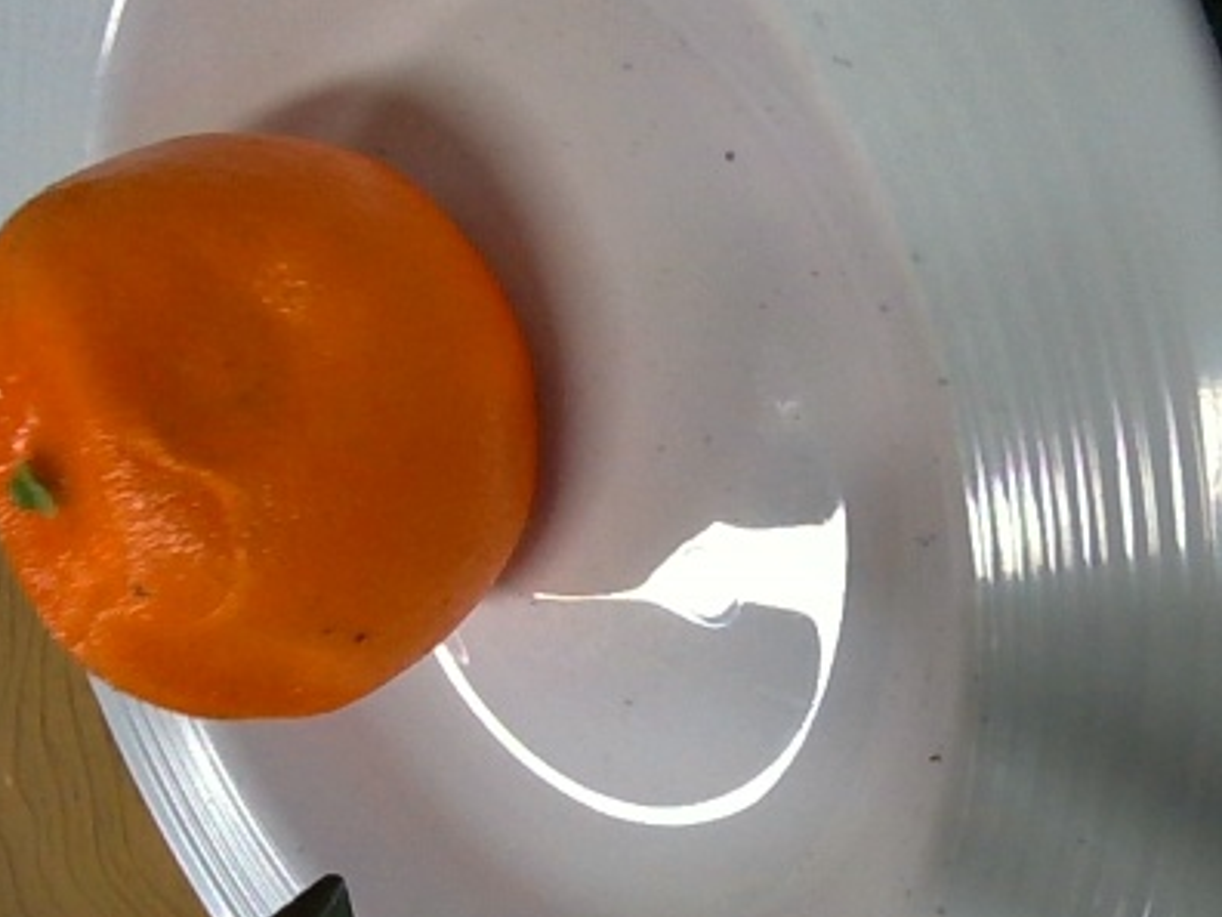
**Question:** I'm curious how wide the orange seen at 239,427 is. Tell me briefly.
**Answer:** Roughly 72 mm.

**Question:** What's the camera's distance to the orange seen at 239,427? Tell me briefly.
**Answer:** Looks like 134 mm.

